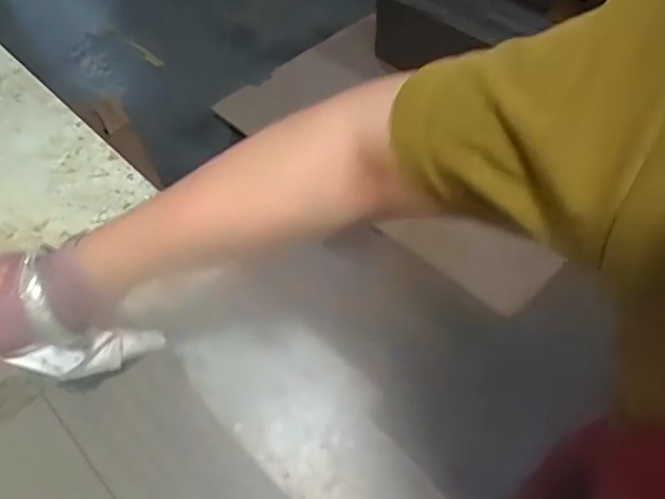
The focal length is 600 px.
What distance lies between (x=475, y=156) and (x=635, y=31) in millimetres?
76

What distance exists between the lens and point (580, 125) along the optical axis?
219 millimetres

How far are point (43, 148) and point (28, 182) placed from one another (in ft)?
0.212

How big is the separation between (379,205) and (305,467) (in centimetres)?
22.0

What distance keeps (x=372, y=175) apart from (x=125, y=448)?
249mm

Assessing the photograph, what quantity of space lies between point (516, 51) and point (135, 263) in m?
0.233

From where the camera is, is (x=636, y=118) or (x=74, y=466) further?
(x=74, y=466)

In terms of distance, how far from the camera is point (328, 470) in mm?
452

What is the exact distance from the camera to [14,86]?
0.822 metres

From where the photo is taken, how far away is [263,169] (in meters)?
0.349

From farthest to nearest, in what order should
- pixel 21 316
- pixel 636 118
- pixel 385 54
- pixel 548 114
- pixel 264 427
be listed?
pixel 385 54 → pixel 264 427 → pixel 21 316 → pixel 548 114 → pixel 636 118

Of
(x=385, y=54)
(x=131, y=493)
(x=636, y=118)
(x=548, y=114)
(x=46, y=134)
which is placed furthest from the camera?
(x=385, y=54)

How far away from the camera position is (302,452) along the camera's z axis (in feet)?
1.516

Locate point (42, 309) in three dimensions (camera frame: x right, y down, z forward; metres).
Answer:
(-0.170, 0.035, 0.348)

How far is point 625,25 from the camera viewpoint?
0.210m

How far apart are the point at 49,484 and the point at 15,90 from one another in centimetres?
62.4

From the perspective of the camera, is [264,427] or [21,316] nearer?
[21,316]

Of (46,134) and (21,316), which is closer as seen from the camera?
(21,316)

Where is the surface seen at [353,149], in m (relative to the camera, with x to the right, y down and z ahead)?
(0.011, -0.055, 0.326)

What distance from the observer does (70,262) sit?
33.3 centimetres

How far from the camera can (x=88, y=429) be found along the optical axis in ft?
1.362

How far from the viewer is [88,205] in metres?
0.672

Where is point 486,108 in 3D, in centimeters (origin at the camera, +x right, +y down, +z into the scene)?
(6.4, -5.9, 25.1)
